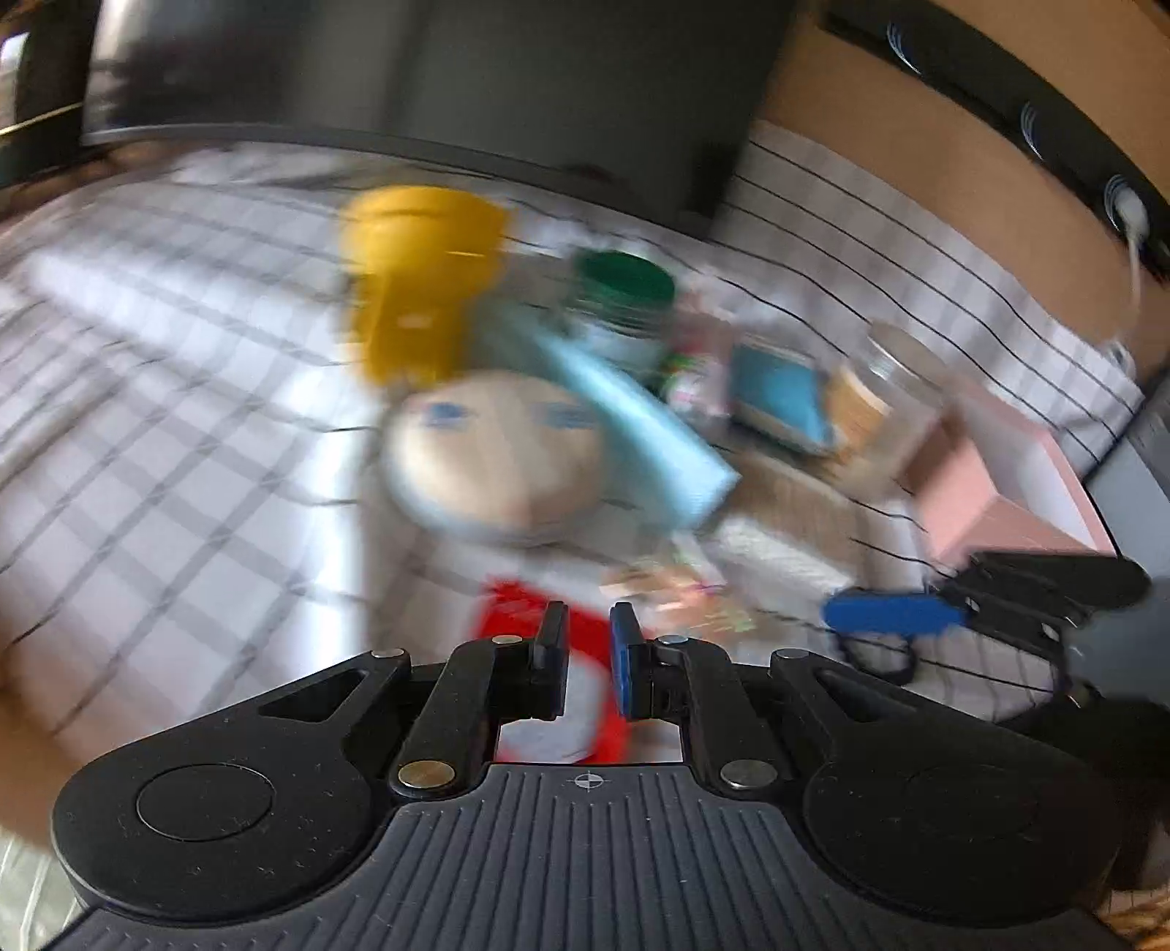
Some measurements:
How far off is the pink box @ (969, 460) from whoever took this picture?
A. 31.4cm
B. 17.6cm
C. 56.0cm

A.

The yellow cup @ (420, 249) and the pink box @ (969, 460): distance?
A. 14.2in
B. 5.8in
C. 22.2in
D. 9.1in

A.

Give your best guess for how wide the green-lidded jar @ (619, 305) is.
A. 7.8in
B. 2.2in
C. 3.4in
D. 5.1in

B.

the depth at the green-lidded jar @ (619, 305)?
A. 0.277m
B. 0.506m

A.

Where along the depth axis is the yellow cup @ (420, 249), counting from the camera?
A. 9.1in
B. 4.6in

A.

